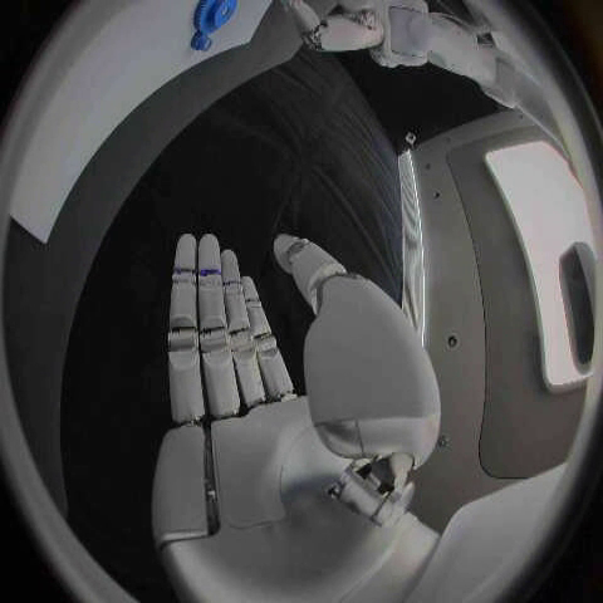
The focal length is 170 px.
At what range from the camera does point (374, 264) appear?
4.649ft

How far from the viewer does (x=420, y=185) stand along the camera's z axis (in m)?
2.051

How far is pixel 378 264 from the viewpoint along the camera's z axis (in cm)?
146.8

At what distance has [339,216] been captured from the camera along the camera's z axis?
42.82 inches

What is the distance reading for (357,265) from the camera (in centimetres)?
121.1

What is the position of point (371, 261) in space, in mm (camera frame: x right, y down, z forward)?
(642, -270, 1371)

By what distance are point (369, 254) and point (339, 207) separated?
46.6 centimetres

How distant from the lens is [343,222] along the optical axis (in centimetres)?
111.3

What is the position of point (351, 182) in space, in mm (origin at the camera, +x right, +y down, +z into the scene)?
(440, -770, 1212)

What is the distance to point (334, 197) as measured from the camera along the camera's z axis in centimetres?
106.0

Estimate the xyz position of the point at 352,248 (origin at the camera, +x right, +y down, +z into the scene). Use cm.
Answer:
(40.3, -30.8, 117.5)

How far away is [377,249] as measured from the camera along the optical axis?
1465mm

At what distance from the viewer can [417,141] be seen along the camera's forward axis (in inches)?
83.21
